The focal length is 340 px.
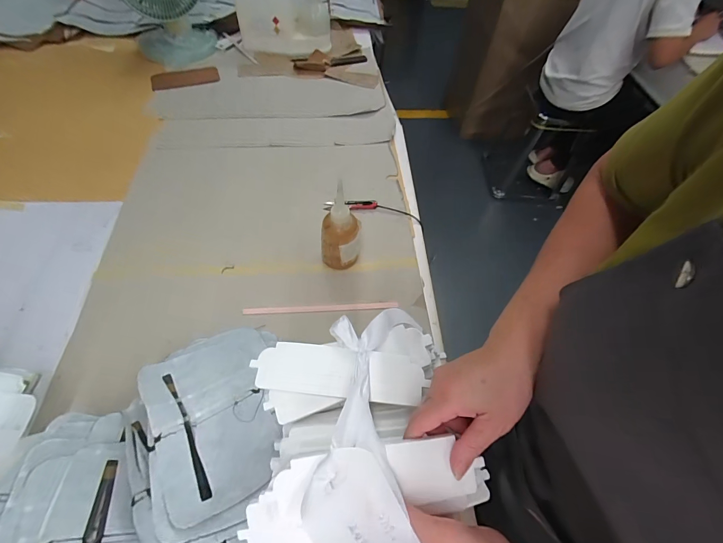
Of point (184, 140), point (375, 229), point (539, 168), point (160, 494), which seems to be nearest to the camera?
point (160, 494)

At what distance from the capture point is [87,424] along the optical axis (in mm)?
390

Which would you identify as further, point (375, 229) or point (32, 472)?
point (375, 229)

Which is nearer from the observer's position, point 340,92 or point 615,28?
point 340,92

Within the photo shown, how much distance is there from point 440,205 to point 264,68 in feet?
3.940

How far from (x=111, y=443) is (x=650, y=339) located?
0.507 meters

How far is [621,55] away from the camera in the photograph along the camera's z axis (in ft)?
4.235

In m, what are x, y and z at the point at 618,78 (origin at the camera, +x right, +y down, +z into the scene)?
(1.021, -0.766, 1.343)

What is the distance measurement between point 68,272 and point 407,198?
0.614 metres

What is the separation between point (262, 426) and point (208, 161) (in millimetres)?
569

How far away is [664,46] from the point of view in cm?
116.3

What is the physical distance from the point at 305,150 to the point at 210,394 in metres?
0.548

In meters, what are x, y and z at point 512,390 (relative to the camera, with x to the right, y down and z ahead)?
(0.128, 0.101, 0.287)

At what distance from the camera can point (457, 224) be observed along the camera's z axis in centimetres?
183.3

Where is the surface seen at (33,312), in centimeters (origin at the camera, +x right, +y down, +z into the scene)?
(-50.5, 6.2, 52.0)

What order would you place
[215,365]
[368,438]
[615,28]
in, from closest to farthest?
1. [368,438]
2. [215,365]
3. [615,28]

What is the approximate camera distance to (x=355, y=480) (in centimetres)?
28.0

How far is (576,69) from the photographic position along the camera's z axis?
52.82 inches

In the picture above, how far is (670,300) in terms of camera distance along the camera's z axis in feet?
0.565

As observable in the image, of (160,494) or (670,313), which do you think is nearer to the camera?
(670,313)

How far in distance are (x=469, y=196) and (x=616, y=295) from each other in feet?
5.917

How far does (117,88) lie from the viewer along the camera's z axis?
938 millimetres

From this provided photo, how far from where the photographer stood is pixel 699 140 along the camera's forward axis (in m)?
0.202
